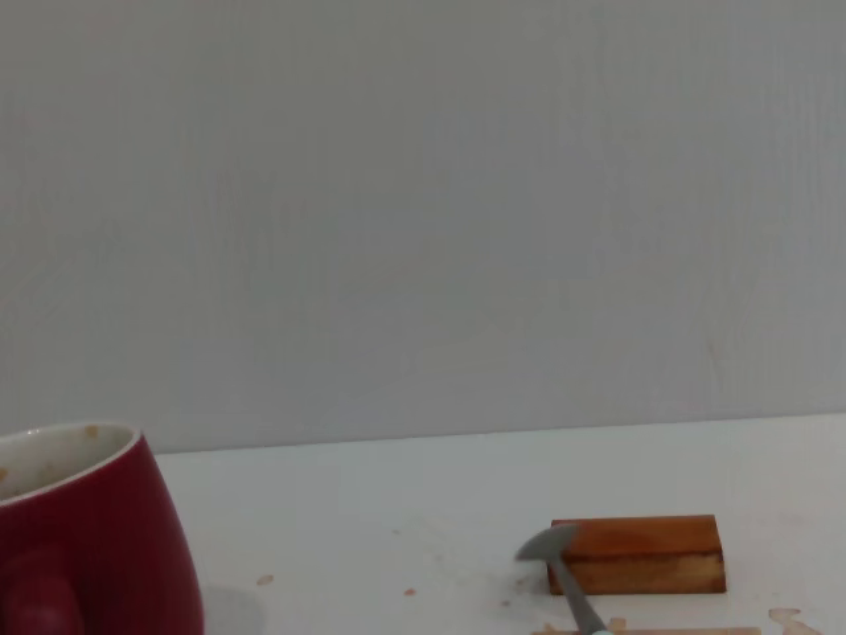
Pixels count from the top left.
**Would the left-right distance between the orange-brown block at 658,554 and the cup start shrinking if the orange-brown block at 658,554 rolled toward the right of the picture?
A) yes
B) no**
B) no

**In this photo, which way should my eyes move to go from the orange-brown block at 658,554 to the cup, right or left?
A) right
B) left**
B) left

